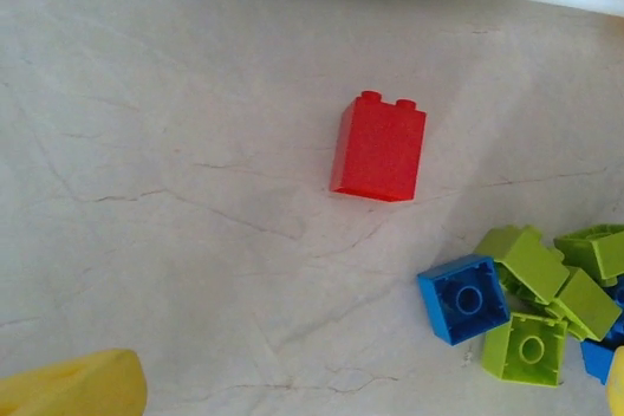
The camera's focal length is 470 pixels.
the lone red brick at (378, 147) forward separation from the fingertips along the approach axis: 4.5 inches.
